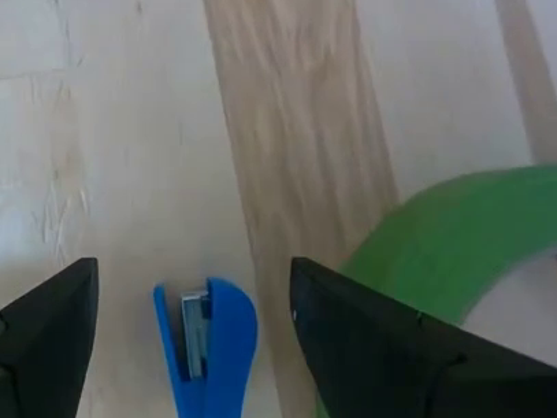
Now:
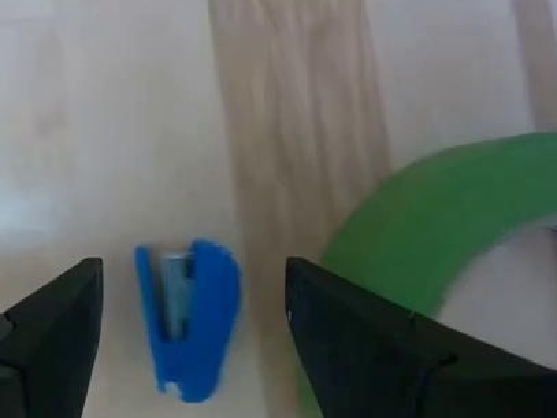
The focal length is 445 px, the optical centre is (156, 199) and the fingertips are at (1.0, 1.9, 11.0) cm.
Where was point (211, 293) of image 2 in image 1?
[228, 332]
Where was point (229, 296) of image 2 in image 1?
[246, 335]
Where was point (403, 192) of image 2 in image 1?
[410, 222]
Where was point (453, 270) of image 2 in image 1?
[465, 302]
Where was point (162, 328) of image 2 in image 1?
[182, 368]
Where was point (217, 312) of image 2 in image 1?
[236, 351]
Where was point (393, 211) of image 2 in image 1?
[401, 241]
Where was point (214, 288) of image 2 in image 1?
[231, 327]
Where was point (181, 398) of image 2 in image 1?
out of view
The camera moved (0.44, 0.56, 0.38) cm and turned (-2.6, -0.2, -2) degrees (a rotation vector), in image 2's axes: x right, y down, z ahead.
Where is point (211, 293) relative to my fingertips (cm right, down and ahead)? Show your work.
Same point in image 1: (228, 332)
Lens distortion: small
Without the rotation = (228, 332) rotated by (2.6, 0.2, 2) degrees = (224, 313)
Parallax in y = 313 − 293 = 20 px
Pixels from centre = 313 − 199 = 114 px
Depth = (focal length × move down − pixels from centre × move ahead) / parallax = (445 × 0.56 − 114 × 0.38) / 20 = (249.2 − 43.32) / 20 = 205.88 / 20 = 10.3 cm
Right of the camera = (x − centre x) × depth / focal length = (211 − 156) × 10.3 / 445 = 1.3 cm
Down from the camera = (y − centre y) × depth / focal length = (293 − 199) × 10.3 / 445 = 2.2 cm
Offset = (right, down, depth) − fingertips = (1.3, 2.2, 10.3) − (1.0, 1.9, 11.0) = (0.3, 0.3, -0.7) cm
Between the fingers? yes
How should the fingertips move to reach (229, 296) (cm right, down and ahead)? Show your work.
Same point in image 1: (246, 335)
Lens distortion: small
Without the rotation = (246, 335) rotated by (2.6, 0.2, 2) degrees = (242, 316)
Parallax in y = 316 − 296 = 20 px
Pixels from centre = 316 − 199 = 117 px
Depth = (focal length × move down − pixels from centre × move ahead) / parallax = (445 × 0.56 − 117 × 0.38) / 20 = (249.2 − 44.46) / 20 = 204.74 / 20 = 10.2 cm
Right of the camera = (x − centre x) × depth / focal length = (229 − 156) × 10.2 / 445 = 1.7 cm
Down from the camera = (y − centre y) × depth / focal length = (296 − 199) × 10.2 / 445 = 2.2 cm
Offset = (right, down, depth) − fingertips = (1.7, 2.2, 10.2) − (1.0, 1.9, 11.0) = (0.7, 0.3, -0.8) cm
Between the fingers? yes
